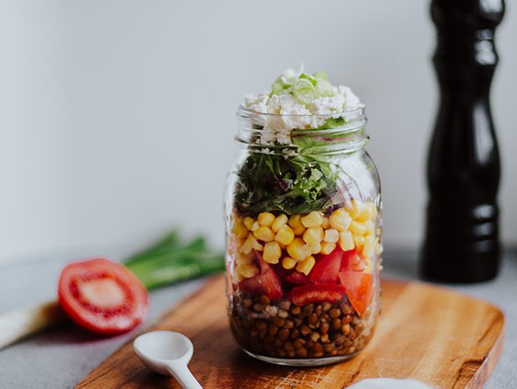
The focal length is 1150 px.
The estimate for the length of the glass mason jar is 13 centimeters.
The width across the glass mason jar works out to 8 centimeters.
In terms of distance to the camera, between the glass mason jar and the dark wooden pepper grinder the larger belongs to the dark wooden pepper grinder.
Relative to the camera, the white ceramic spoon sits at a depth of 61 centimeters.
